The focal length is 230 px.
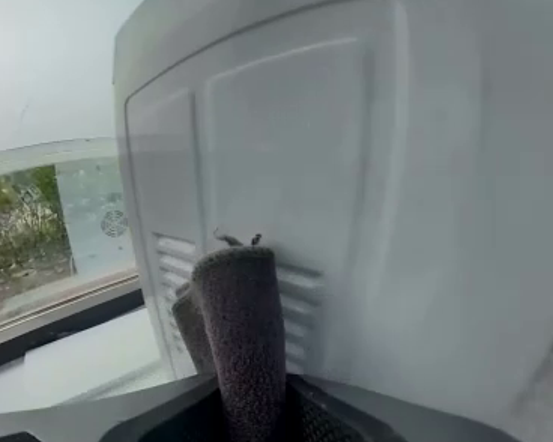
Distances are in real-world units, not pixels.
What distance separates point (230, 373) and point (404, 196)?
9.1 centimetres

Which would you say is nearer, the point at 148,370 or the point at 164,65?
the point at 164,65

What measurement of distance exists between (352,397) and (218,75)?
0.155 meters

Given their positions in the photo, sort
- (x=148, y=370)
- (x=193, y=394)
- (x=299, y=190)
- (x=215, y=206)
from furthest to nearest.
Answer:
(x=148, y=370), (x=215, y=206), (x=299, y=190), (x=193, y=394)

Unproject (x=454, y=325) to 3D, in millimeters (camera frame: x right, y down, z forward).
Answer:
(69, 36, 69)

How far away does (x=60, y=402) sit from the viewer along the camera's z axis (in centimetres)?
19.5

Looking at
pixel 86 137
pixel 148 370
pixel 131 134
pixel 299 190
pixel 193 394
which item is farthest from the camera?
pixel 86 137

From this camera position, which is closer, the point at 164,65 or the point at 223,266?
the point at 223,266

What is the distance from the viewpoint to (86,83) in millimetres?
423

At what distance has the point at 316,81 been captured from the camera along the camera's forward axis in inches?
3.32

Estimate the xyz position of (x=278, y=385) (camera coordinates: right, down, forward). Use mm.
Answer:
(2, 64, 74)

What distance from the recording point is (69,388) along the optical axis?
8.89 inches

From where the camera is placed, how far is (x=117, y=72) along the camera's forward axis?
155 millimetres

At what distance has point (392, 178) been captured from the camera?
0.252ft

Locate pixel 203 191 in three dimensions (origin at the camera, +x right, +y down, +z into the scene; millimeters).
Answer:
(-41, -17, 126)

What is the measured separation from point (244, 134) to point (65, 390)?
474 millimetres

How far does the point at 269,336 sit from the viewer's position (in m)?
0.077

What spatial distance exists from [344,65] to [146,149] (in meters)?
0.137

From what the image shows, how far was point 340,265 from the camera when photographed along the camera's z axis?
9.2 cm

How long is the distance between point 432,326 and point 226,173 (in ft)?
0.380

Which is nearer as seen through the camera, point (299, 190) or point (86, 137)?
point (299, 190)

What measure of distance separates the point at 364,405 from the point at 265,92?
0.130 metres

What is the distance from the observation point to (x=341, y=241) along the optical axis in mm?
90
